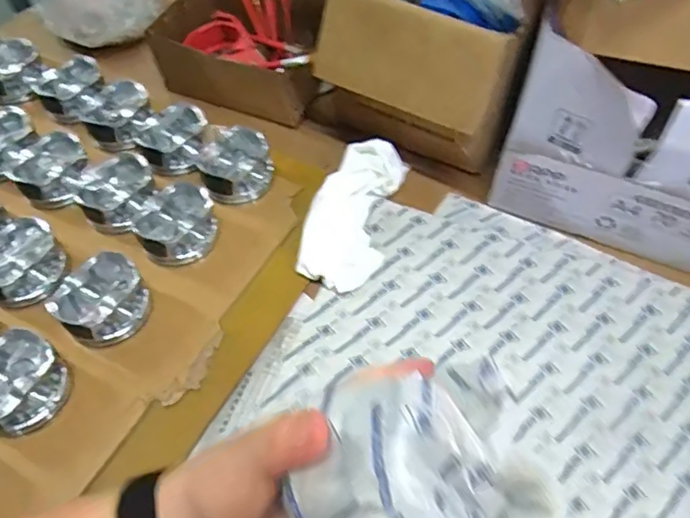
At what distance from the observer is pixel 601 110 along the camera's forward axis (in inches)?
19.48

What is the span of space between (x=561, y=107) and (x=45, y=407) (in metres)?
0.525

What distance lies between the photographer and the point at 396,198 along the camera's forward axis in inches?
26.10

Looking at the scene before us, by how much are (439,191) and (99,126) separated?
1.352 ft

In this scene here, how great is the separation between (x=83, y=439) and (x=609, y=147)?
0.542 m

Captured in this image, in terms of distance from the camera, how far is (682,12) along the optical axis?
0.442 meters

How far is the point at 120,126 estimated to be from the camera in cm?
67.8

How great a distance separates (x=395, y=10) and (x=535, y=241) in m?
0.280

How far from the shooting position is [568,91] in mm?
498

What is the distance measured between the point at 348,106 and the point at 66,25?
43.1cm

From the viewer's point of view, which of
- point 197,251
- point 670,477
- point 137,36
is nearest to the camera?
point 670,477

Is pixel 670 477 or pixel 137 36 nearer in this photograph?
pixel 670 477

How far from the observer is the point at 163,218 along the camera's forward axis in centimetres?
59.1

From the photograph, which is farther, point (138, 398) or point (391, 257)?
point (391, 257)

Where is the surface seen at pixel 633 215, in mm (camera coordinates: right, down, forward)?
(284, -43, 559)

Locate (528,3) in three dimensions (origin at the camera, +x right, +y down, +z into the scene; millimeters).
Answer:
(165, -229, 510)

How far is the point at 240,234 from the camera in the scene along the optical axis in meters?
0.626

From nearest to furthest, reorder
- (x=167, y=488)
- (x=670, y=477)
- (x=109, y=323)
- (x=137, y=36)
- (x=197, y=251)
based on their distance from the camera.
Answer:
(x=167, y=488)
(x=670, y=477)
(x=109, y=323)
(x=197, y=251)
(x=137, y=36)

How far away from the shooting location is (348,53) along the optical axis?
0.588 meters

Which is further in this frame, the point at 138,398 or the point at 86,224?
the point at 86,224

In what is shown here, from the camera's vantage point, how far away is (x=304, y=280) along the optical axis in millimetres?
589

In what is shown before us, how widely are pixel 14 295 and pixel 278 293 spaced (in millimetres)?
256

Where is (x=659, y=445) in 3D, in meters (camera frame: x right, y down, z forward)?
(0.268, 0.158, 0.483)
